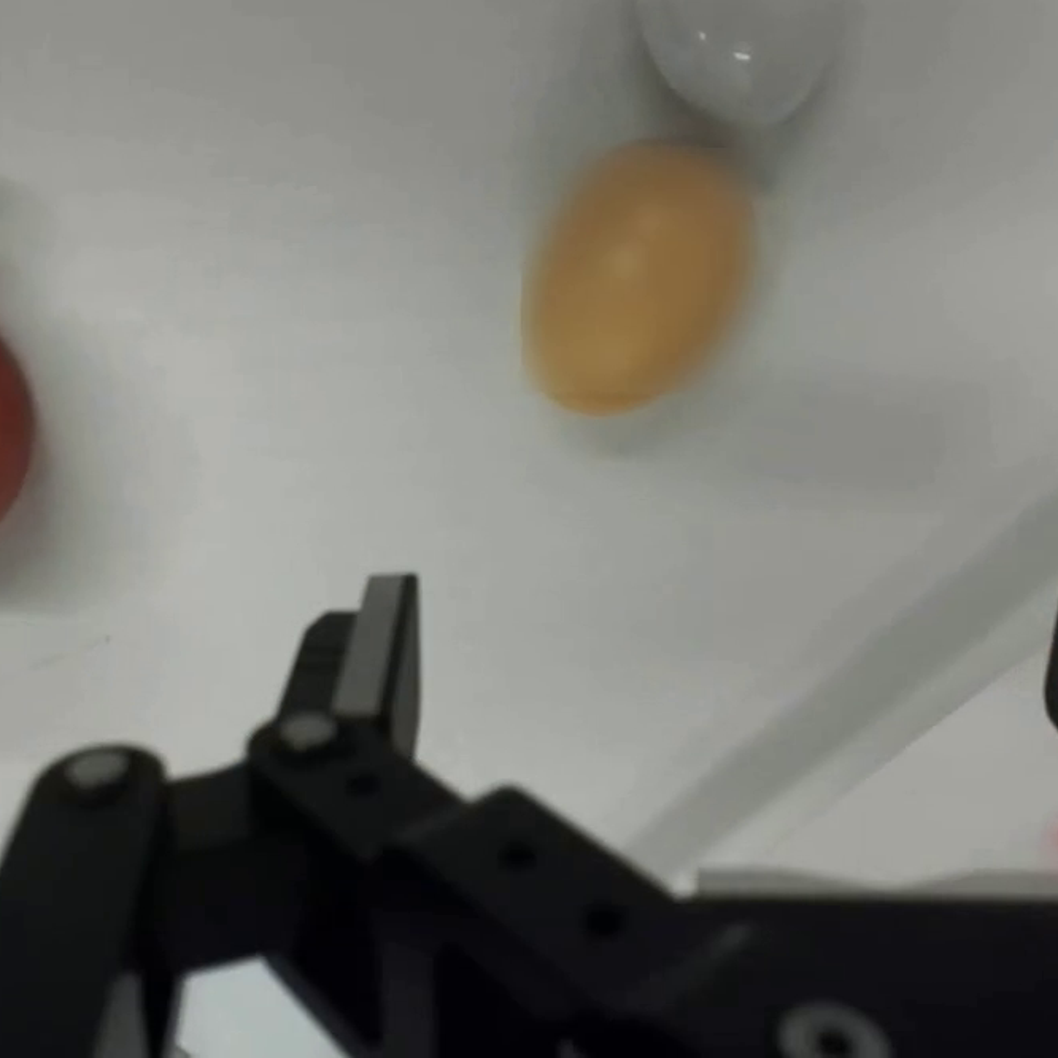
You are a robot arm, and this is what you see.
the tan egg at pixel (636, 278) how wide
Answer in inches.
Approximately 1.8 inches.

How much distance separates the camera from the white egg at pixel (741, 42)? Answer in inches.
About 8.9 inches from the camera.

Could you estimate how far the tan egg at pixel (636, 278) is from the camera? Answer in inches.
9.6 inches or so.

